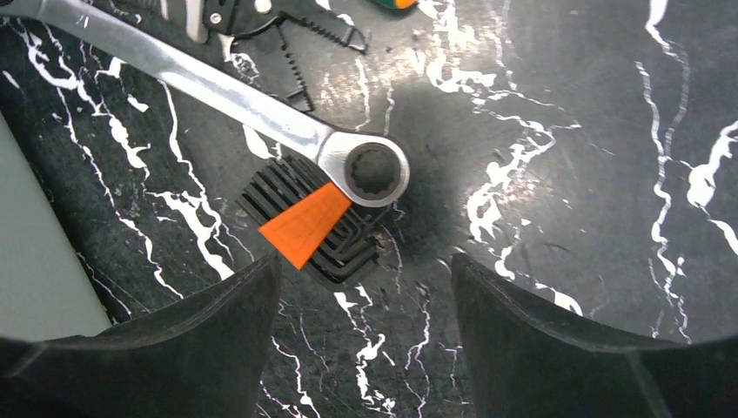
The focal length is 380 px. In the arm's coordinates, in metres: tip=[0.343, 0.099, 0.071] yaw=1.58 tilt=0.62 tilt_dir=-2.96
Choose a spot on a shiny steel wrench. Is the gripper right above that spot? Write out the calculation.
Shiny steel wrench: pixel (226, 97)
Spot straight below the gripper: (376, 223)
Gap right in the image ≈ -0.073 m
Gap up in the image ≈ 0.064 m
Image right, in the arm's axes = (cos(yaw), sin(yaw)) = (cos(1.58), sin(1.58)) = (-0.009, 1.000)
Image up, in the arm's axes = (-sin(yaw), cos(yaw)) = (-1.000, -0.009)
Move = gap right · image right + gap up · image up = -0.073 · (-0.009, 1.000) + 0.064 · (-1.000, -0.009) = (-0.063, -0.074) m
Target = tip + move = (0.343, 0.099) + (-0.063, -0.074) = (0.280, 0.025) m
Length of the move = √((-0.063)² + (-0.074)²) = 0.097 m
Lined up (within 0.02 m)? 0.097 ≥ 0.02, so no
